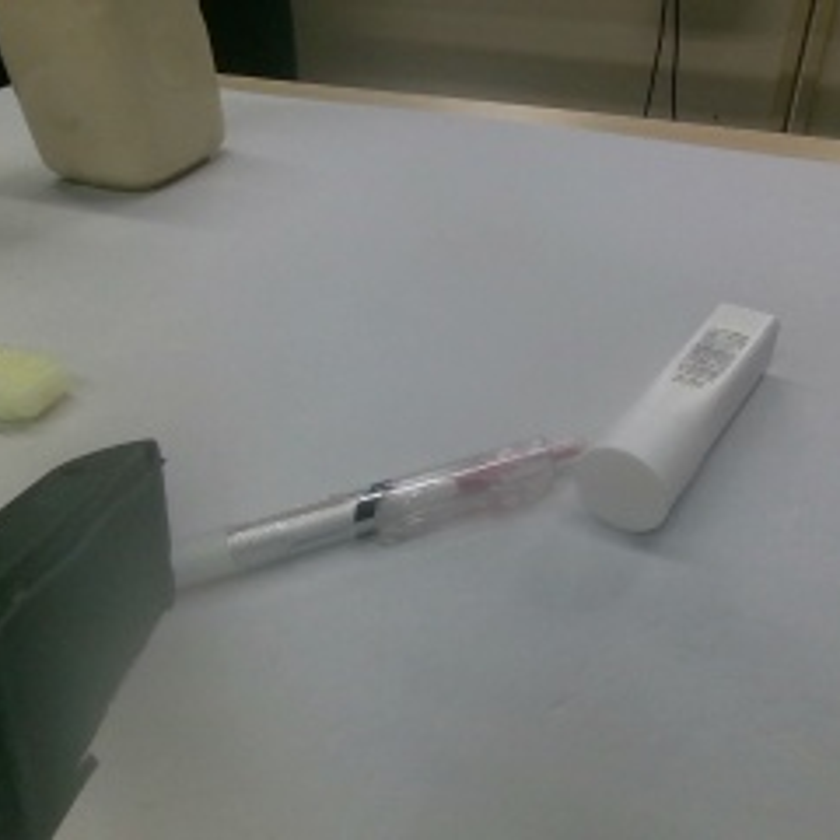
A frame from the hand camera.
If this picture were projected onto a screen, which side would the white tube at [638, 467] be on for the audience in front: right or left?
Right
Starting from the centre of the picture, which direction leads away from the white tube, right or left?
Left
